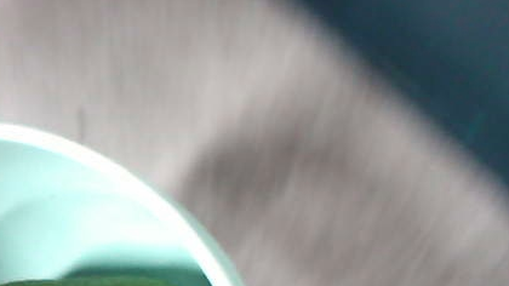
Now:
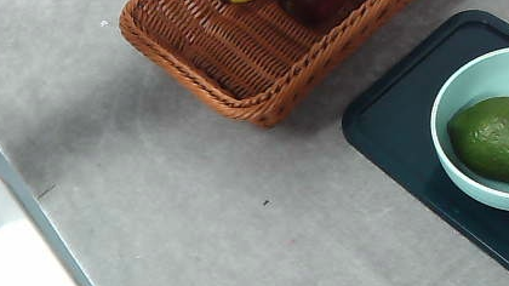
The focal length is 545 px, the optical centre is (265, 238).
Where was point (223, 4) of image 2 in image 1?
out of view
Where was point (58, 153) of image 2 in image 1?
out of view
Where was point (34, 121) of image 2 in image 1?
out of view
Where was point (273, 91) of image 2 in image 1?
out of view
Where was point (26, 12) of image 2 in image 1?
out of view
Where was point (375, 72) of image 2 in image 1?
out of view
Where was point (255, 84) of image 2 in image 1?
out of view
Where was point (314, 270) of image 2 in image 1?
hidden
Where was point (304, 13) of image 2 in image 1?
out of view
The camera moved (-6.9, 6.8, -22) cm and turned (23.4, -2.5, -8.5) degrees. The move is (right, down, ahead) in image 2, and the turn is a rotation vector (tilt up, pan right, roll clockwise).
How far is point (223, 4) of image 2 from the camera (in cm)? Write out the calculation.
Same point in image 1: out of view, so can't triangulate
Depth ~ 53.2 cm
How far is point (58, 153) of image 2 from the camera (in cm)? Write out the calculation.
Same point in image 1: out of view, so can't triangulate
Depth ~ 52.8 cm
